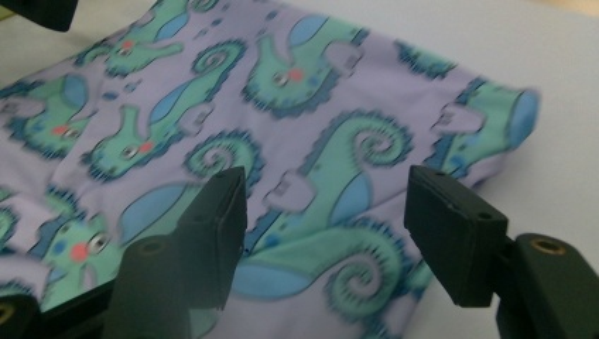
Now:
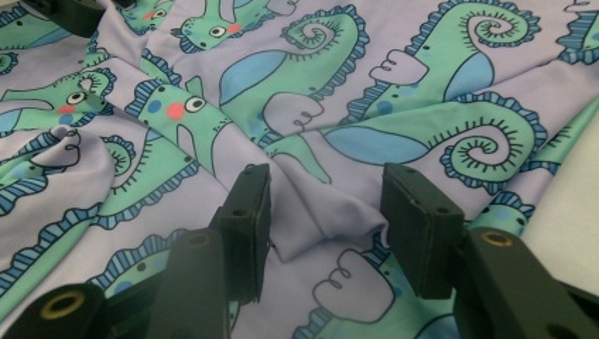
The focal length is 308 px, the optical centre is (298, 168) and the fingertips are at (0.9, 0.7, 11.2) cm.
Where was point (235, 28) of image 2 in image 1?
[146, 148]
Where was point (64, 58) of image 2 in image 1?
out of view
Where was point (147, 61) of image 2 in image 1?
[52, 195]
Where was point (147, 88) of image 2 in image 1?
[51, 227]
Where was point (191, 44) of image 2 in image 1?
[100, 171]
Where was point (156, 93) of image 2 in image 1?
[60, 233]
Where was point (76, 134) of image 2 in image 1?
out of view
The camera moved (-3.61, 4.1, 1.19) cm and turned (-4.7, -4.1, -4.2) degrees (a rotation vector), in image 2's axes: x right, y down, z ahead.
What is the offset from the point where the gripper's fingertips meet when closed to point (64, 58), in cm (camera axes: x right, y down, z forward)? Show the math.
Same point in image 1: out of view, so can't triangulate
Depth by eye: about 17.0 cm
Right of the camera: about -13.1 cm
Down from the camera: about -6.2 cm
Offset = (right, down, depth) - fingertips = (-13.1, -6.2, 17.0) - (0.9, 0.7, 11.2) = (-14.0, -6.9, 5.8) cm
Between the fingers? no
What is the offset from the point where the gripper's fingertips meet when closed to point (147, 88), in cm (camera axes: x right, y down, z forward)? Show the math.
Same point in image 1: (51, 227)
Lens distortion: small
With the camera's turn undone = (51, 227) rotated by (4.7, 4.1, 4.2) degrees = (85, 183)
Shift in y = 183 - 88 = 95 px
Pixels from centre = 183 - 168 = 15 px
Depth = (focal length * move down - pixels from centre * move ahead) / shift = (308 * 4.1 - 15 * 1.19) / 95 = (1262.8 - 17.85) / 95 = 1244.95 / 95 = 13.1 cm
Right of the camera = (x - centre x) * depth / focal length = (147 - 298) * 13.1 / 308 = -6.4 cm
Down from the camera = (y - centre y) * depth / focal length = (88 - 168) * 13.1 / 308 = -3.4 cm
Offset = (right, down, depth) - fingertips = (-6.4, -3.4, 13.1) - (0.9, 0.7, 11.2) = (-7.3, -4.1, 1.9) cm
Between the fingers? no
